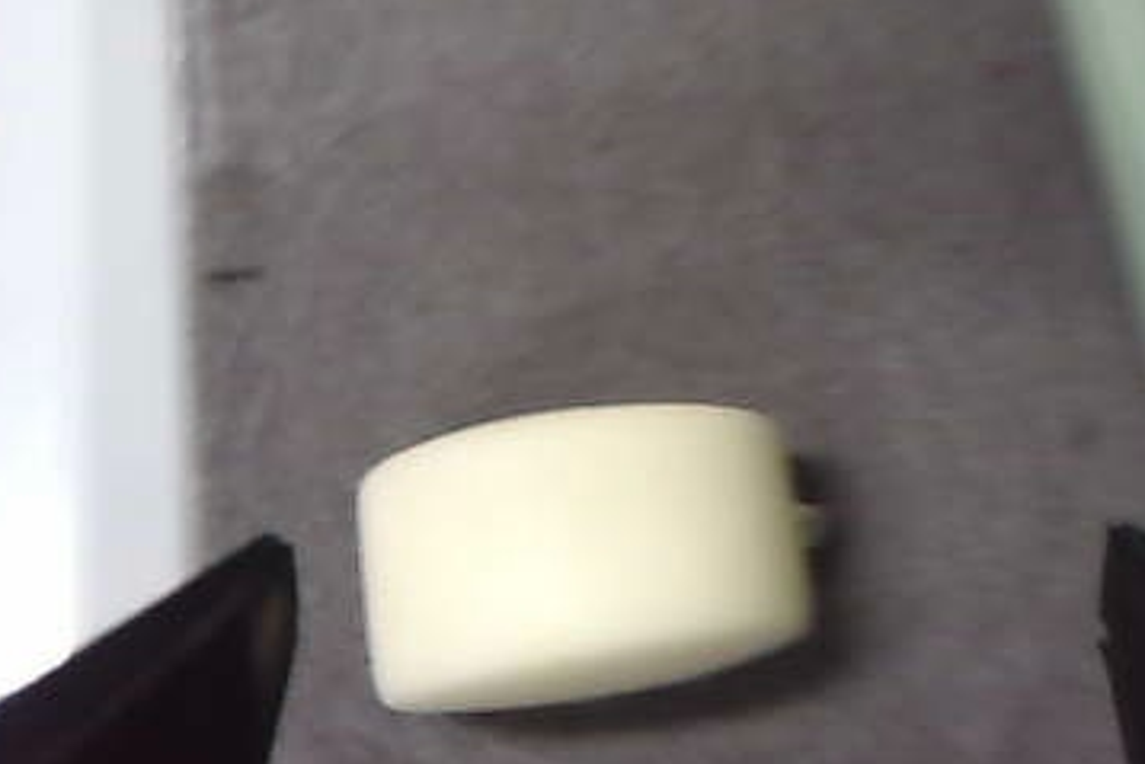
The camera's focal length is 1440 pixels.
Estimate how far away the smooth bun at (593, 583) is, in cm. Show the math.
Physical span ≈ 4.1 cm
Opposite edges: (576, 407), (605, 699)
Apparent span = √((605 − 576)² + (699 − 407)²) = 293 px
Depth = focal length × physical span / apparent span = 1440 × 4.1 / 293 = 20.2 cm
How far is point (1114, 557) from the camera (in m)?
0.12
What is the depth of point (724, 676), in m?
0.22
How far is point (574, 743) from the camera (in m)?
0.22
